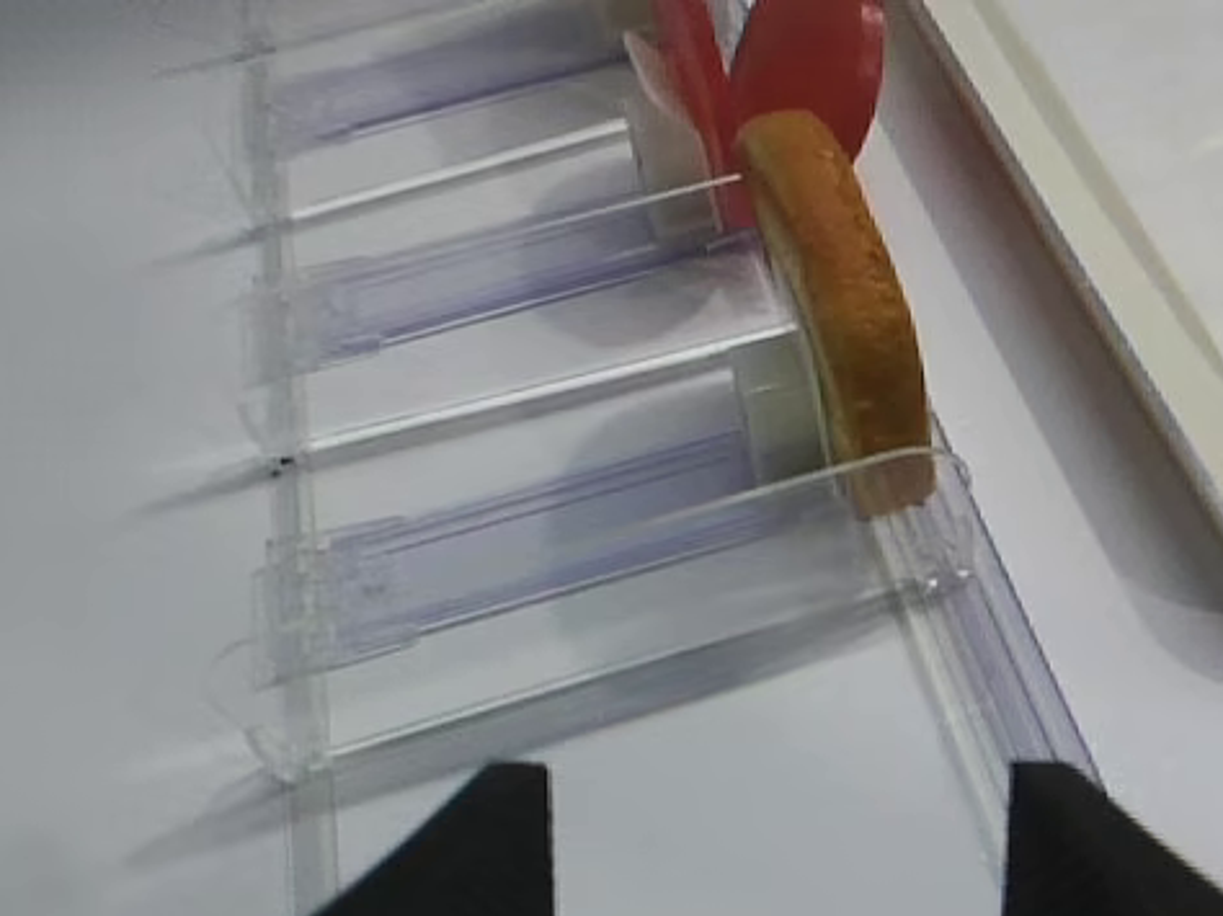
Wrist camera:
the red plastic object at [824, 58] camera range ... 36.1 cm
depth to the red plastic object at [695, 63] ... 34.6 cm
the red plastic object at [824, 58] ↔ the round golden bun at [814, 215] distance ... 12.0 cm
